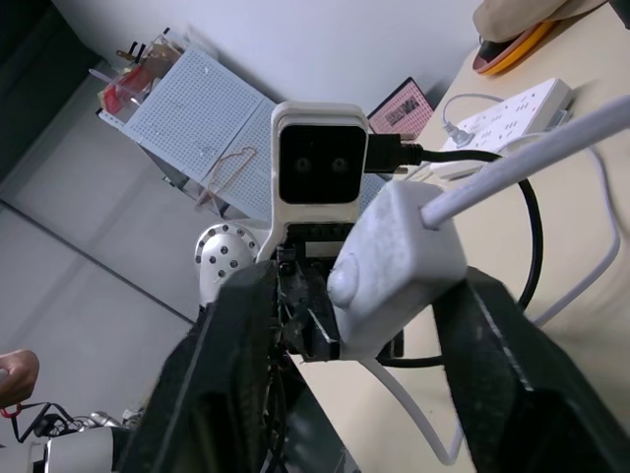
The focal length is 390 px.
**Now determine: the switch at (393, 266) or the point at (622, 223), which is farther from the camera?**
point at (622, 223)

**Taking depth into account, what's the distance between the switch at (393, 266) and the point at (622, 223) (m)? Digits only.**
0.268

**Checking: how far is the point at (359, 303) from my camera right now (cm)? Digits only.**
8.7

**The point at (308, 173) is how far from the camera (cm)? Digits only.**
18.9

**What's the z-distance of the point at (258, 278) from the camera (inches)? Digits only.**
3.2

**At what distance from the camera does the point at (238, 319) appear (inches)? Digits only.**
2.7

